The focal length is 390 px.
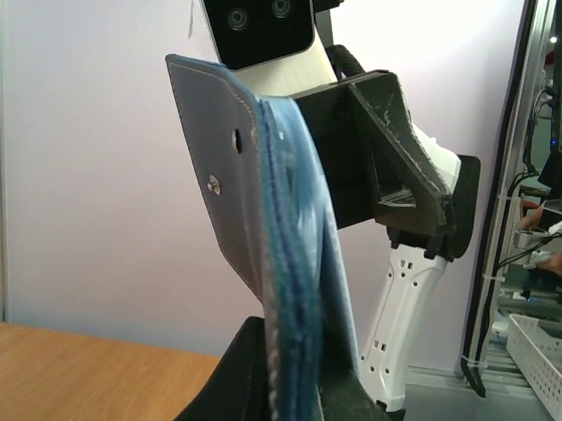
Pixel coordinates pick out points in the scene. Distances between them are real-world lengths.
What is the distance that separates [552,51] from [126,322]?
0.894 meters

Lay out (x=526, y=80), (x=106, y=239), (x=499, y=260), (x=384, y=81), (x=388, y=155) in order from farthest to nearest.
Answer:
(x=106, y=239)
(x=499, y=260)
(x=526, y=80)
(x=384, y=81)
(x=388, y=155)

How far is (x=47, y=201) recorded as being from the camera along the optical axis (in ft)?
2.655

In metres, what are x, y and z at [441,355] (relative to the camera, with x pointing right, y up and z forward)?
(0.328, -0.295, 0.805)

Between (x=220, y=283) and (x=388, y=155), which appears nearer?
(x=388, y=155)

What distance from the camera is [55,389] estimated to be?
66.1 centimetres

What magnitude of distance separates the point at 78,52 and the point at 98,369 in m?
0.599

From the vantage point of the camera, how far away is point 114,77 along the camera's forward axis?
2.462 ft

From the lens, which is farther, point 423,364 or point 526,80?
point 423,364

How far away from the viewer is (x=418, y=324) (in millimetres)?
474

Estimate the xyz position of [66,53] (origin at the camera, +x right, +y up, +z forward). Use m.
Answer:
(-0.416, 0.305, 0.750)

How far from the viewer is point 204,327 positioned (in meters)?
0.824

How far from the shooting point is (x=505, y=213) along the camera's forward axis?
2.346 ft

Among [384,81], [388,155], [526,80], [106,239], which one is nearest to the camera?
[388,155]

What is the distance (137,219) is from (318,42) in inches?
27.57

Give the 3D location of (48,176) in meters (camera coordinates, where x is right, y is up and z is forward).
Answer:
(-0.475, 0.070, 0.799)

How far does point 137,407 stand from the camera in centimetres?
64.0

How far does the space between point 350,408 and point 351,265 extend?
2.423ft

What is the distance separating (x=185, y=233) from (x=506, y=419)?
67.3 centimetres

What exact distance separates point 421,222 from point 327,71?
9.3 centimetres

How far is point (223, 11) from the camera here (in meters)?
0.147

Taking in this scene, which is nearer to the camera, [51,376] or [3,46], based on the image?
[51,376]

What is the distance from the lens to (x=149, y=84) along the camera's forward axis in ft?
2.449
